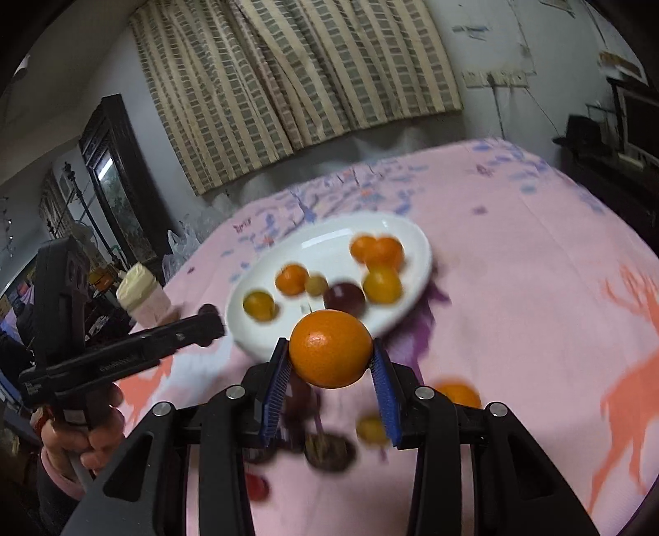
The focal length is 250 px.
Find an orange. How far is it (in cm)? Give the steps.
Position in the image: (330, 346)
Edge pixels: (291, 334), (368, 362)
Size in pixels = √((368 − 291)² + (362 − 334)²) = 82 px
Real size ≈ 3.7 cm
Depth = focal length × real size / size in pixels = 250 × 3.7 / 82 = 11.3 cm
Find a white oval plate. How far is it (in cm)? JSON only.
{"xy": [319, 246], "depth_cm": 38.5}
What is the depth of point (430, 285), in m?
0.254
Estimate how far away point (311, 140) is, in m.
1.002
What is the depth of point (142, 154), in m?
1.191
